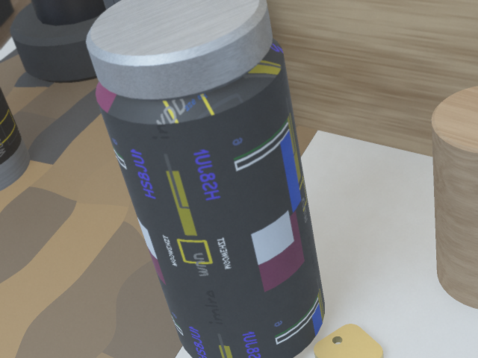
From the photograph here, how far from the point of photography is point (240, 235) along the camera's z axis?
243mm

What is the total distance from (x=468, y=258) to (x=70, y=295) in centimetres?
17.8

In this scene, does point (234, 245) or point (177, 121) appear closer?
point (177, 121)

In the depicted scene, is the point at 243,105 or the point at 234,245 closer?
the point at 243,105

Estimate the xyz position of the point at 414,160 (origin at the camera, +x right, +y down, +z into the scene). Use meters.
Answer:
(0.089, -0.009, 0.378)

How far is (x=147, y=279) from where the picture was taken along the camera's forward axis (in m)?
0.344

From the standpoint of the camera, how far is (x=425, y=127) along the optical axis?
36.9 centimetres

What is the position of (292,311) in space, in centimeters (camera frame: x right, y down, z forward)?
(2.0, 4.8, 27.2)

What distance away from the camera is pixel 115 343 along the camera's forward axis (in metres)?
0.316

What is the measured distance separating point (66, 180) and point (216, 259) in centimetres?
19.8

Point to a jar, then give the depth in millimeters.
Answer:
(213,170), 226 millimeters

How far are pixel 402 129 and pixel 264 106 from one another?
0.172 meters

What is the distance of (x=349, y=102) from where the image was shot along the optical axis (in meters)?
0.389

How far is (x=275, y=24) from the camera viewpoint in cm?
38.8

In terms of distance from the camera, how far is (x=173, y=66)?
20.7cm

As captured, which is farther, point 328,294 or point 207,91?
point 328,294

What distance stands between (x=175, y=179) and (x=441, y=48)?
16.6 cm

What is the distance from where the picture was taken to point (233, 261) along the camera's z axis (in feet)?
0.815
